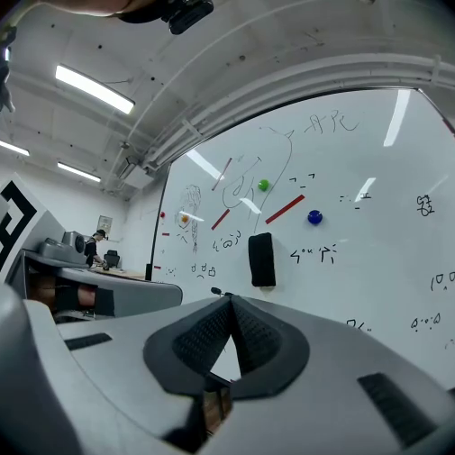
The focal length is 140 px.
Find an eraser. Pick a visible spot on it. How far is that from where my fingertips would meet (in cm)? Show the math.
Where the fingertips would meet: pixel (223, 293), depth: about 10.7 cm
Eraser: pixel (261, 260), depth: about 28.2 cm
Forward = object depth - fingertip depth = 28.2 - 10.7 = 17.5 cm
Right of the fingertips: about 7.1 cm
Down from the fingertips: about 1.4 cm
Total distance = sqrt(forward^2 + right^2 + down^2) = sqrt(17.5^2 + 7.1^2 + 1.4^2) = 18.9 cm
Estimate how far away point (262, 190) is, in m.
0.343
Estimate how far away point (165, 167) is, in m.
2.596
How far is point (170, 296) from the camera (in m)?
0.120
